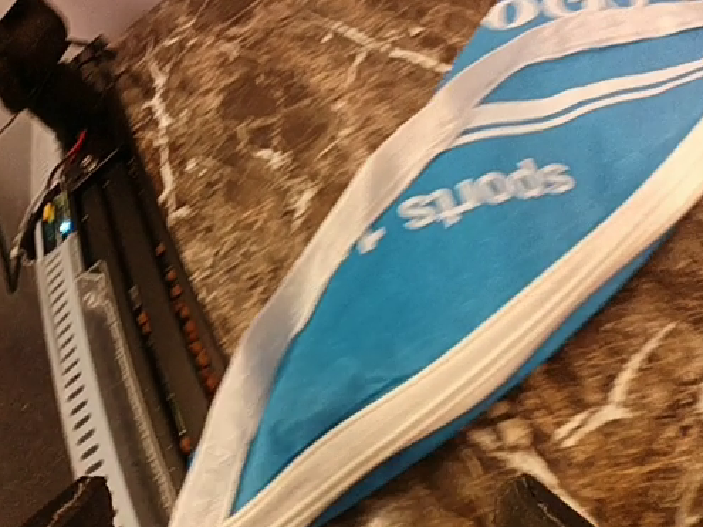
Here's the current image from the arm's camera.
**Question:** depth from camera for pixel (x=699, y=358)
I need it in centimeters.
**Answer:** 16.8 centimeters from the camera.

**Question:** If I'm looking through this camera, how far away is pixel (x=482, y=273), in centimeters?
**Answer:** Looks like 17.7 centimeters.

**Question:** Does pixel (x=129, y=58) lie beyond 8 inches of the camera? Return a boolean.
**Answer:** True

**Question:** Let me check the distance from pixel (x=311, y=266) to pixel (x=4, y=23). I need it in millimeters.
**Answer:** The distance is about 340 millimeters.

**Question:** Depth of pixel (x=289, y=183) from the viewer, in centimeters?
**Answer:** It's roughly 28.9 centimeters from the lens.

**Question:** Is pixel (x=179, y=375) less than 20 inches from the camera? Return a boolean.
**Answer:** True

